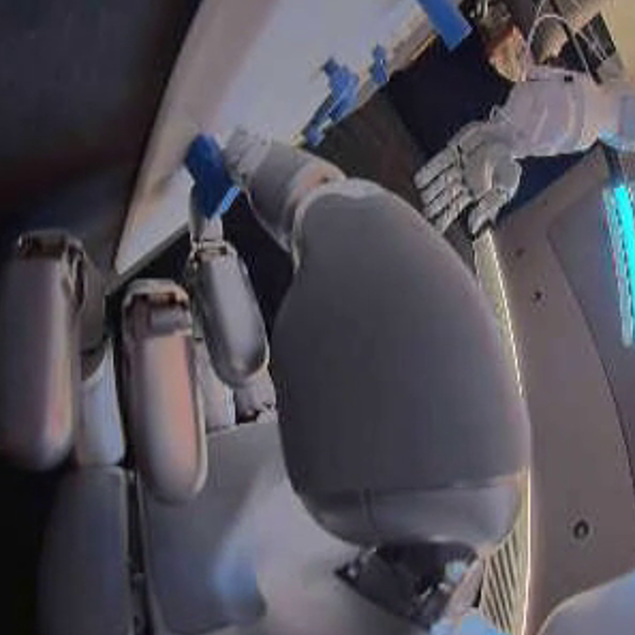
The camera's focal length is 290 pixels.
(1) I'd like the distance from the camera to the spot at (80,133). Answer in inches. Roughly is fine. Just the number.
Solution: 2
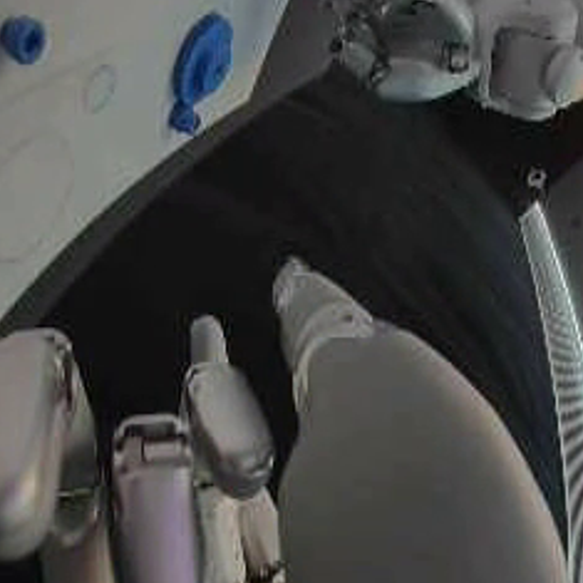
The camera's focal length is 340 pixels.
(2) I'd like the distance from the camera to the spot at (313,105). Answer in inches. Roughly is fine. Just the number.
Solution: 52
